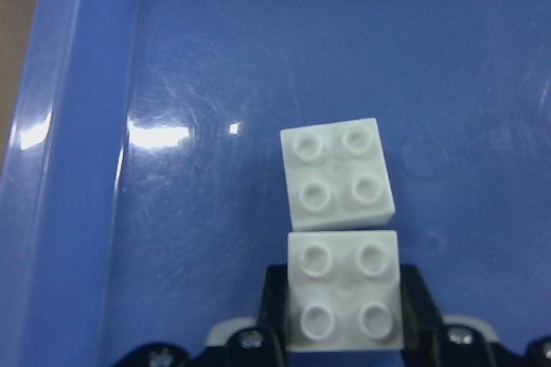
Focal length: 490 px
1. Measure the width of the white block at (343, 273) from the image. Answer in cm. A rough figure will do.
3
